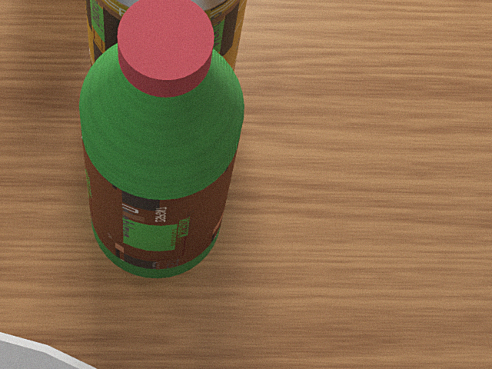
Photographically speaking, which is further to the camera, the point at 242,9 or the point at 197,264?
the point at 197,264

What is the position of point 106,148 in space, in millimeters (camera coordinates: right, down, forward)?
(-48, -12, 409)

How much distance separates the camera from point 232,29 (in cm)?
47.9

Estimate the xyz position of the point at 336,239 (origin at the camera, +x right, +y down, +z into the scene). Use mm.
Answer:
(41, 25, 540)

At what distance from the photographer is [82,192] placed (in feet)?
1.763

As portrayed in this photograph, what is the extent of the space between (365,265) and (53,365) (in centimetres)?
15.0

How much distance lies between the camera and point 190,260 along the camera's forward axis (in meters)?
0.516

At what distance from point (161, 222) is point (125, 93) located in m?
0.077

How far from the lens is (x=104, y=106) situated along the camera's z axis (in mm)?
402

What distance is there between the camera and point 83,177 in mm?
540

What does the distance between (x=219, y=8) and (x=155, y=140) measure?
0.074 meters

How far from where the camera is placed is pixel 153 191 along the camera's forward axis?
1.377 feet

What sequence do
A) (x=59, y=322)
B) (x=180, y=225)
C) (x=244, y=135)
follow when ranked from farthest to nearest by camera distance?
1. (x=244, y=135)
2. (x=59, y=322)
3. (x=180, y=225)

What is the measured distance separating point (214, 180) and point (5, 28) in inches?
7.09

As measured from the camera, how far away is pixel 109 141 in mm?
406

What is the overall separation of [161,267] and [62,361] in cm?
6.6

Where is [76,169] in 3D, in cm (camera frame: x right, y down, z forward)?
(-7.7, -0.7, 54.1)

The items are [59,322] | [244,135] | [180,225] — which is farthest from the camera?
[244,135]

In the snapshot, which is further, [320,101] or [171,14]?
[320,101]

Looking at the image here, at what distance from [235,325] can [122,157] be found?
141 mm

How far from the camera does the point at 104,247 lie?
0.520 meters

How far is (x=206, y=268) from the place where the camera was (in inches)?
20.88

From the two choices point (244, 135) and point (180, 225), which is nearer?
point (180, 225)
